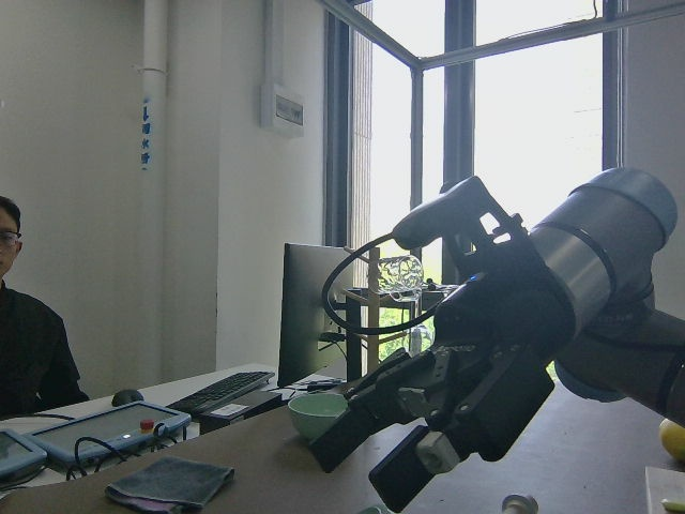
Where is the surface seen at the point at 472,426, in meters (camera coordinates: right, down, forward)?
(0.062, 0.080, 0.240)

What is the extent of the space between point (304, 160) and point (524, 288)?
281.8 cm

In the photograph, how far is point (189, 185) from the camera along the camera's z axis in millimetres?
2533

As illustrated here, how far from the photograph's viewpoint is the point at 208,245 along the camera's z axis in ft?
8.098

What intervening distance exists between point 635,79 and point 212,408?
2.185 m

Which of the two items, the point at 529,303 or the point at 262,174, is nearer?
the point at 529,303

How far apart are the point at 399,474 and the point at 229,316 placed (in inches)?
92.56

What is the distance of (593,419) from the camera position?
993mm

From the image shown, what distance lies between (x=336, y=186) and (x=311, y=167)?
226 mm

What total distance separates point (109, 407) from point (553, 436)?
3.546 feet

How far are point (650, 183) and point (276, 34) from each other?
268.7cm

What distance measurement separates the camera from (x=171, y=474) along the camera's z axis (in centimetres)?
68.8

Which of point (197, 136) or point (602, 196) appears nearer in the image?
point (602, 196)

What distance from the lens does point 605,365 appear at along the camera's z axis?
0.414 m

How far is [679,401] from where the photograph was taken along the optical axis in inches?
14.63

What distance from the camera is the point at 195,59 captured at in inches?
99.39

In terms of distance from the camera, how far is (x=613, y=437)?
0.889 meters

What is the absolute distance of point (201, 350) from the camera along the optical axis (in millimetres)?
2483

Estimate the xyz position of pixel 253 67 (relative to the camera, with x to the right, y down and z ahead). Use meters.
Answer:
(-0.479, -1.022, 2.651)

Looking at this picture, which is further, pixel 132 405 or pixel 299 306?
pixel 132 405

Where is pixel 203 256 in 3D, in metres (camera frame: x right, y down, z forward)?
(-0.694, -0.018, 2.483)

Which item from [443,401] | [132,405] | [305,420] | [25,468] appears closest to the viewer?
[443,401]

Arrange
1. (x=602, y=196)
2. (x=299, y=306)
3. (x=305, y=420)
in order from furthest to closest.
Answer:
(x=299, y=306) → (x=305, y=420) → (x=602, y=196)
